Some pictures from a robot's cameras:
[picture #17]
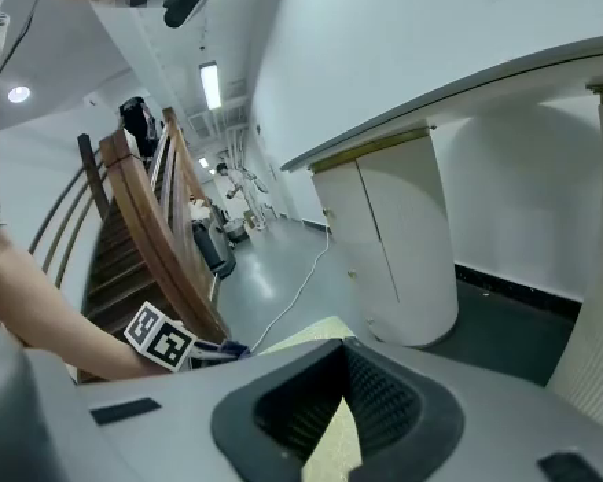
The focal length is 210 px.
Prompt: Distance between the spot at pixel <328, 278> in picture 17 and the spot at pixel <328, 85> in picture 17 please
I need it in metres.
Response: Estimated: 1.29 m.

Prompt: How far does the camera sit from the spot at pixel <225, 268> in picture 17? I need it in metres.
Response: About 2.29 m.

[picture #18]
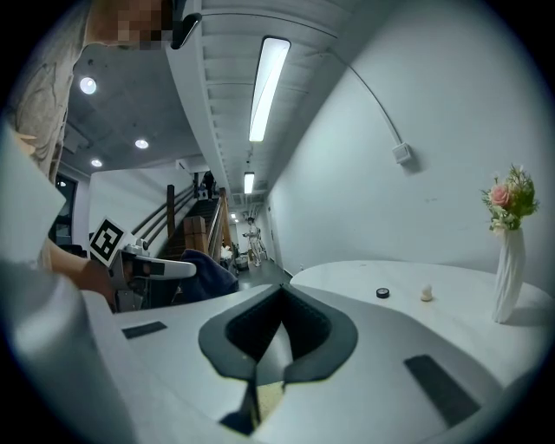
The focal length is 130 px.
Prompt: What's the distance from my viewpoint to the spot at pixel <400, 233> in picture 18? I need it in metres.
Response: The spot at pixel <400, 233> in picture 18 sits about 0.61 m away.

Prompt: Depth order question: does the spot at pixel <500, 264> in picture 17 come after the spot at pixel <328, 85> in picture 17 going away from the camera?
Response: no

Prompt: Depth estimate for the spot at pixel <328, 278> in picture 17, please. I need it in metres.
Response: I'd estimate 1.43 m.

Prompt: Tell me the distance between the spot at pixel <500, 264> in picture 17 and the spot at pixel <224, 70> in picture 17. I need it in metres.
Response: I get 3.53 m.

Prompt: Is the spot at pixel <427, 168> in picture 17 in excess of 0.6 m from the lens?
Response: no

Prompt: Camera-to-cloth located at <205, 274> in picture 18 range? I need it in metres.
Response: Maybe 0.20 m.

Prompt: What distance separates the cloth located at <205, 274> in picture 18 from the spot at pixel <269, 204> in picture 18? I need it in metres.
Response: I'd say 3.42 m.

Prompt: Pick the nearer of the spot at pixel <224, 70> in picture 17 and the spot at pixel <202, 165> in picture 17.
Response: The nearer one is the spot at pixel <224, 70> in picture 17.

